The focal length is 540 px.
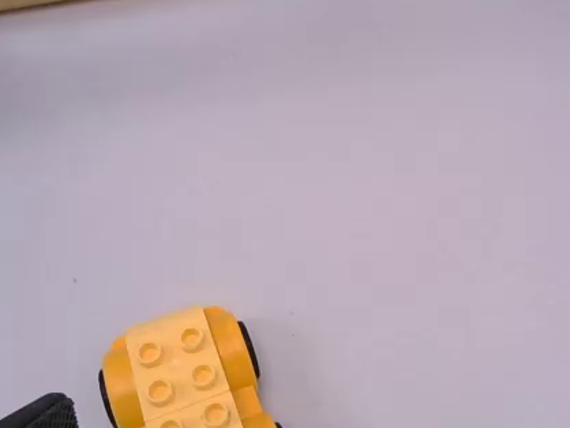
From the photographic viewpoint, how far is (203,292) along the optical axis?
271 mm

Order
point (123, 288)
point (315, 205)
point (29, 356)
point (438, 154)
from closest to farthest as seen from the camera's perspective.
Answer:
1. point (29, 356)
2. point (123, 288)
3. point (315, 205)
4. point (438, 154)

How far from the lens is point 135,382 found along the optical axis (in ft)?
0.664

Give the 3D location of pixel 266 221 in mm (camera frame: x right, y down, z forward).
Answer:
(-10, 4, 298)

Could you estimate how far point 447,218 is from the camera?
29.8 cm

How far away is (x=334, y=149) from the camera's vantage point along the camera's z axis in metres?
0.334

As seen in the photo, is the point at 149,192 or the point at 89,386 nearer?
the point at 89,386

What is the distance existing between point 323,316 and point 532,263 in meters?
0.118

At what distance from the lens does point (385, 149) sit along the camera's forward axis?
33.4cm

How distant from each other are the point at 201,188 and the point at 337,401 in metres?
0.145

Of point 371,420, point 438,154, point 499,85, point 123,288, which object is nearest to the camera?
point 371,420

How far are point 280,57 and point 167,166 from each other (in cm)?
12.8

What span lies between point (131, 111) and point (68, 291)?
13.4cm

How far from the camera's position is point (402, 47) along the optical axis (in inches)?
15.84

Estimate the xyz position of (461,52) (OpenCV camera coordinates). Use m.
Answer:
(0.135, -0.123, 0.399)

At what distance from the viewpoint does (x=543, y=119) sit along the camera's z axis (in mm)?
352

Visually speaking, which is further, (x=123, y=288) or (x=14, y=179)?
(x=14, y=179)

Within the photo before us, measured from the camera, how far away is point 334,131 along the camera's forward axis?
1.127ft

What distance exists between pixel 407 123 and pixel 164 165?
0.513 ft

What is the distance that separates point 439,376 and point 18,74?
0.335 metres

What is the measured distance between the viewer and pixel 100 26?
0.417 meters

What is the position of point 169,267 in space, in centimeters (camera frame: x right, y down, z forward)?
(-5.9, 2.8, 28.0)

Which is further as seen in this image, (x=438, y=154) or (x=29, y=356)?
(x=438, y=154)
